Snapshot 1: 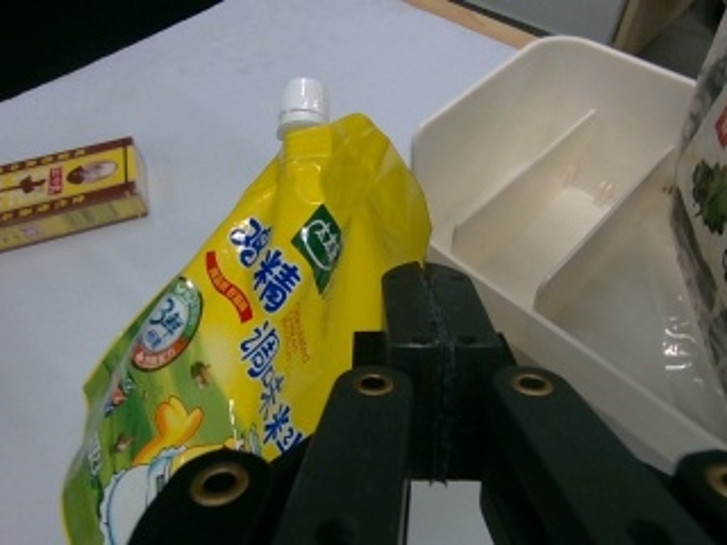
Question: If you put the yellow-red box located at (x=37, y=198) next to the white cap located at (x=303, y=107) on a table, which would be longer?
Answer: yellow-red box

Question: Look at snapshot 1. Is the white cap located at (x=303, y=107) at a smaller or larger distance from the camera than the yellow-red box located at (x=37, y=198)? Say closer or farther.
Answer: closer

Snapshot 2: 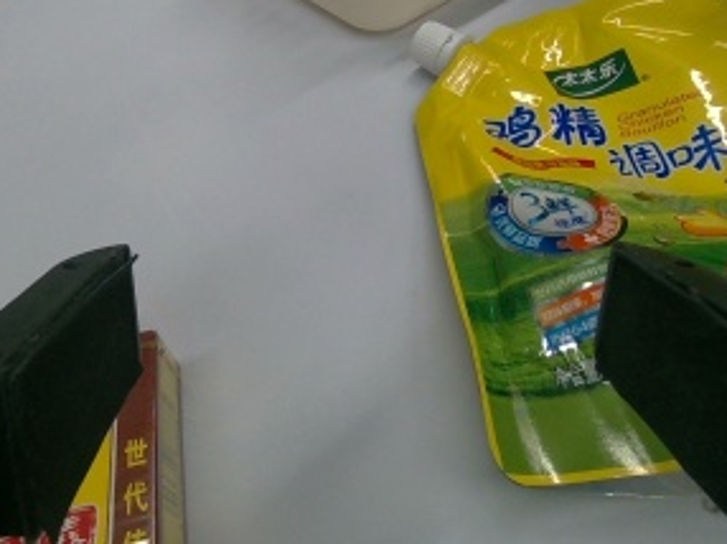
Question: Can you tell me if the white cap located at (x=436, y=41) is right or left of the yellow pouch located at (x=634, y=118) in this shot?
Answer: left

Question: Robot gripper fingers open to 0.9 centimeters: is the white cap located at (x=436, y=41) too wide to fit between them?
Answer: Yes.

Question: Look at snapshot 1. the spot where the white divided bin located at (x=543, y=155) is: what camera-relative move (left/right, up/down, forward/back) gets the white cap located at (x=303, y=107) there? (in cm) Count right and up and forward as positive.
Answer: +11.6, -0.2, +6.8

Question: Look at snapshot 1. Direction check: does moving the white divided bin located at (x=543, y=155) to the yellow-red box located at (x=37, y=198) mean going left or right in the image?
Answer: left

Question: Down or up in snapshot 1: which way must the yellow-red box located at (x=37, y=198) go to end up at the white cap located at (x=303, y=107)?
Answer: up

